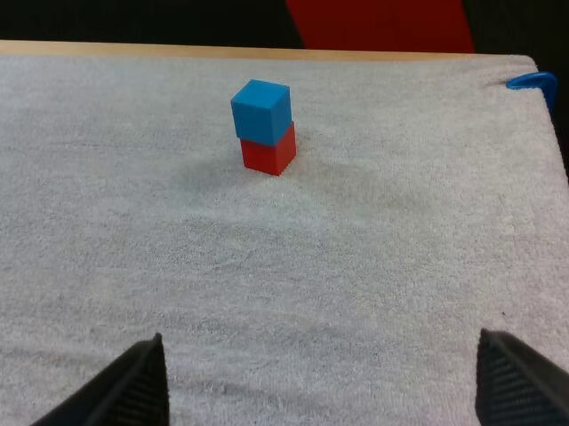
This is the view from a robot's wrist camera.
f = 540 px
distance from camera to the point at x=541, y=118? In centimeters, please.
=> 56.2
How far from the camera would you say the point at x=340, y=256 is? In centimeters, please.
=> 43.7
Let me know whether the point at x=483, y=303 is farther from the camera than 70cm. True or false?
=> false
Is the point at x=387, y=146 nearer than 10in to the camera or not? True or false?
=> false
